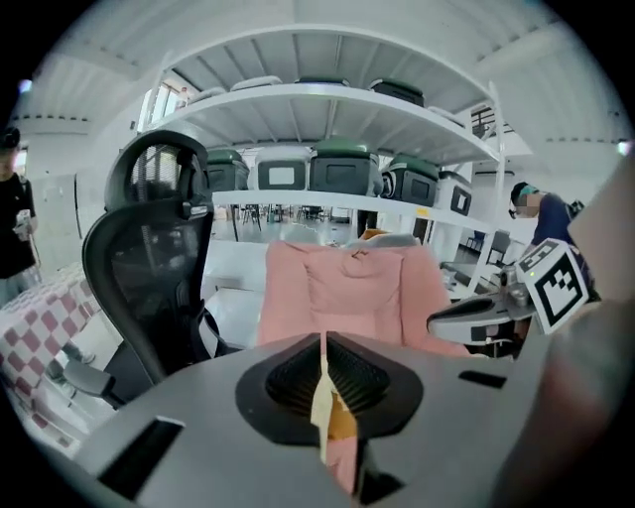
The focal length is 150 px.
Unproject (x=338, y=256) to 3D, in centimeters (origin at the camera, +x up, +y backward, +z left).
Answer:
(-0.4, -49.4, -6.3)

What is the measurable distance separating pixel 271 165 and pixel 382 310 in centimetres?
78.5

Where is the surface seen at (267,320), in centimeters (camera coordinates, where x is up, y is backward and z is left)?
(-16.6, -34.9, 13.2)

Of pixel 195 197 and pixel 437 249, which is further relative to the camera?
pixel 437 249

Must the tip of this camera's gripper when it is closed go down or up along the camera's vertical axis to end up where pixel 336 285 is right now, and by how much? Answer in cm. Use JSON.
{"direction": "down", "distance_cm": 4.3}

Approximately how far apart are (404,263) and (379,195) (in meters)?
0.318

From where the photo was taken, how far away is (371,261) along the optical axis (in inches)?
20.11

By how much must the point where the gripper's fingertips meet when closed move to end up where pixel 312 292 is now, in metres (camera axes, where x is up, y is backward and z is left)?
(-0.065, -0.361, 0.033)

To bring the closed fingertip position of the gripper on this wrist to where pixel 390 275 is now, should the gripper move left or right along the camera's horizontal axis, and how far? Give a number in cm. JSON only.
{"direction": "right", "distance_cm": 25.1}

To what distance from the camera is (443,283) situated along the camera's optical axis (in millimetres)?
467

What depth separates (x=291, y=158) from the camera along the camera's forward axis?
24.60 inches

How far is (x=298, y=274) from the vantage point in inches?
17.57

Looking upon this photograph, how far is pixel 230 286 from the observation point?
623 mm

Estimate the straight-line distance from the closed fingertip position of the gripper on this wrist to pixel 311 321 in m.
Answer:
0.361

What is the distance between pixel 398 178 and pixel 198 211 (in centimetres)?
74.5

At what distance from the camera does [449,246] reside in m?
1.056

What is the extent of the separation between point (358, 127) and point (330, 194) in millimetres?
520

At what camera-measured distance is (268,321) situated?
0.348 m

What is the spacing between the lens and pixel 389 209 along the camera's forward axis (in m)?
0.525

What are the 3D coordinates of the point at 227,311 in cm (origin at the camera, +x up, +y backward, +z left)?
(-43.4, -101.9, 71.5)

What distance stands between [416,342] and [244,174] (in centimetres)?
107.0

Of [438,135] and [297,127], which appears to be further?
[297,127]

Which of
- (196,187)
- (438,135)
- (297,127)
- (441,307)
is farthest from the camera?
(297,127)

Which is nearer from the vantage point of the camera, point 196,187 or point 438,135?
point 196,187

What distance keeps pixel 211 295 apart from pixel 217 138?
123.8 centimetres

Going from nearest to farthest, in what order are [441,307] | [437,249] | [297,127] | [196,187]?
[196,187] < [441,307] < [297,127] < [437,249]

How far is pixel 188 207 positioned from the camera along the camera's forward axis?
25.2cm
